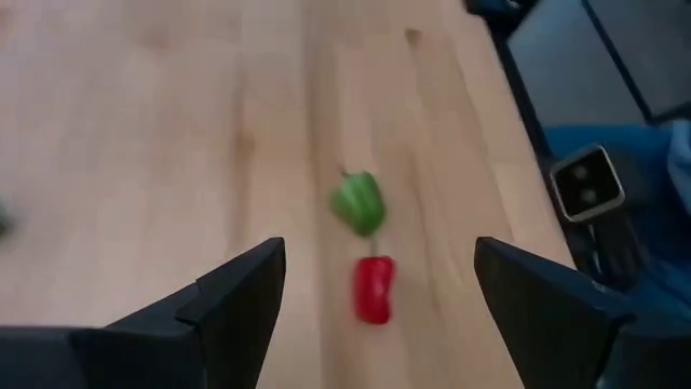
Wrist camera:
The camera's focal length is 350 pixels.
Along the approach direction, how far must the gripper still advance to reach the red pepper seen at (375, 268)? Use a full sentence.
The along-axis distance from the fingertips to the red pepper seen at (375, 268) works out to 6.4 centimetres.
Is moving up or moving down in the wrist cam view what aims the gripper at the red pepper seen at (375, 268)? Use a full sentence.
For the fingers to point right at the red pepper seen at (375, 268), the wrist-cam view says move down.
